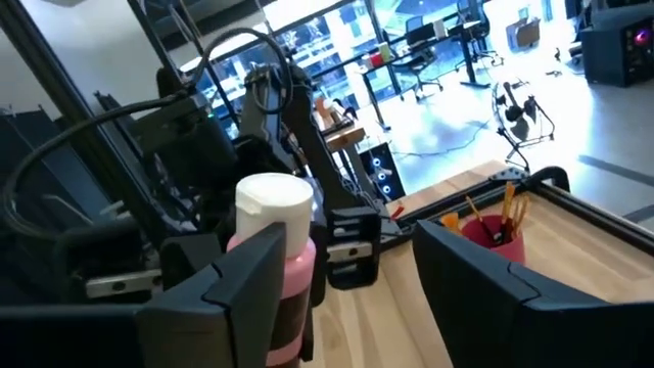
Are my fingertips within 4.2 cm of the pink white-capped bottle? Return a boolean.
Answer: true
